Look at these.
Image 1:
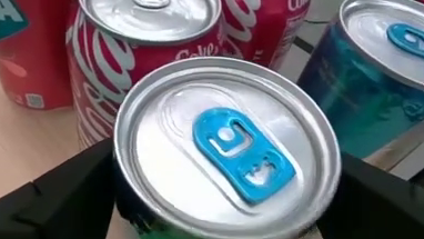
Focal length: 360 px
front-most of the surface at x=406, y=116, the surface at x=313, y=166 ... the surface at x=313, y=166
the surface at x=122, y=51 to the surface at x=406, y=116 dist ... 3.8in
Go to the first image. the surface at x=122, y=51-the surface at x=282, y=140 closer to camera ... the surface at x=282, y=140
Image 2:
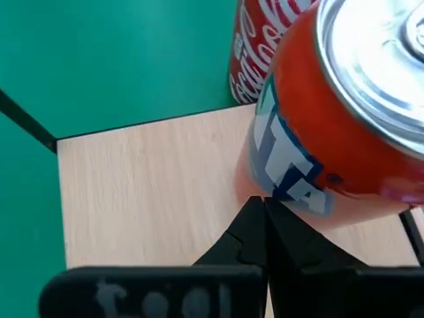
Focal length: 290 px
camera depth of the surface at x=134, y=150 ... 7.2in
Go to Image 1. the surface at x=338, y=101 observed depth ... 5.2in
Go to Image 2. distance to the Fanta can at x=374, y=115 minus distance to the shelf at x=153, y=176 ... -4.0in
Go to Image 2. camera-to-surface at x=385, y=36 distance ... 3.1in
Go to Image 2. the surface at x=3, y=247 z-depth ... 8.1in
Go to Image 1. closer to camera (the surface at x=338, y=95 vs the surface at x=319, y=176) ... the surface at x=319, y=176
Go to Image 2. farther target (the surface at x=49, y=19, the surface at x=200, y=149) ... the surface at x=49, y=19
